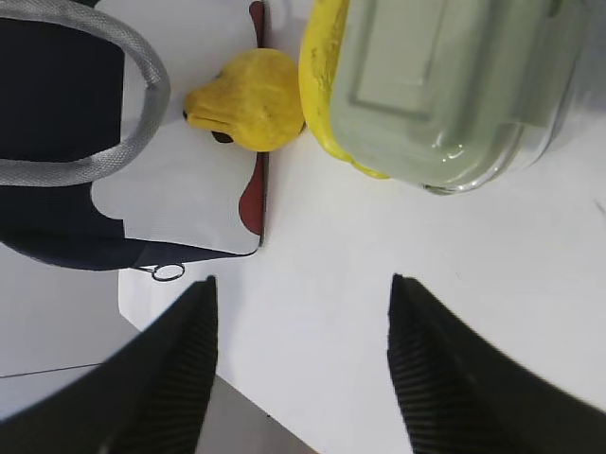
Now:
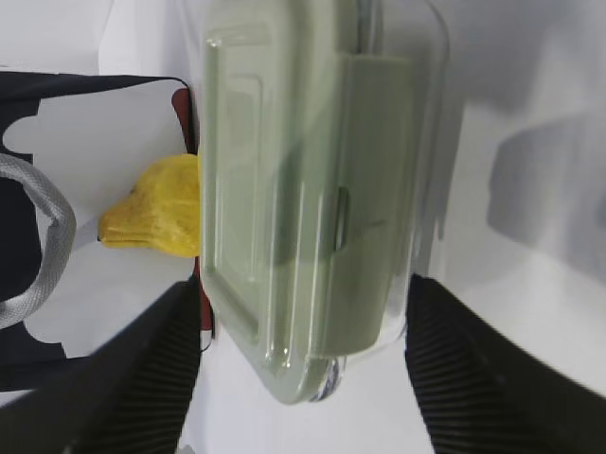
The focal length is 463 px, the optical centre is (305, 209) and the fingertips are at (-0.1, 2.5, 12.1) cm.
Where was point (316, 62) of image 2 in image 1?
out of view
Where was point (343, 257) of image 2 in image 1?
[552, 25]
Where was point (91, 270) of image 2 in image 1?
[166, 151]
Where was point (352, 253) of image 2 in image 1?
[556, 28]
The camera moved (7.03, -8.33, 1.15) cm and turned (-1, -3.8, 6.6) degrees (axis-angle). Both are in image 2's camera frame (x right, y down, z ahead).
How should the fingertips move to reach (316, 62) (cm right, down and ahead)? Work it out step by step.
Match in image 1: out of view, so can't triangulate
Estimated depth ≈ 11.9 cm
Right of the camera = (x - centre x) × depth / focal length = (316 - 305) × 11.9 / 463 = 0.3 cm
Down from the camera = (y - centre y) × depth / focal length = (62 - 209) × 11.9 / 463 = -3.8 cm
From the fingertips = (right, down, depth) - fingertips = (0.3, -3.8, 11.9) - (-0.1, 2.5, 12.1) = (0.4, -6.3, -0.2) cm
Between the fingers? no
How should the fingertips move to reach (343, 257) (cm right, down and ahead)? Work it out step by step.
Match in image 1: (552, 25)
Lens distortion: small
Corrected for the turn = (552, 25) rotated by (1, 3.8, -6.6) degrees = (570, -22)
Shift in y = -22 - 257 = -279 px
Pixels from centre = -22 - 209 = -231 px
Depth = (focal length × move down - pixels from centre × move ahead) / shift = (463 × (-8.33) - (-231) × 1.15) / (-279) = (-3856.79 - (-265.65)) / (-279) = -3591.14 / (-279) = 12.9 cm
Right of the camera = (x - centre x) × depth / focal length = (343 - 305) × 12.9 / 463 = 1.1 cm
Down from the camera = (y - centre y) × depth / focal length = (257 - 209) × 12.9 / 463 = 1.3 cm
From the fingertips = (right, down, depth) - fingertips = (1.1, 1.3, 12.9) - (-0.1, 2.5, 12.1) = (1.2, -1.2, 0.8) cm
Between the fingers? maybe
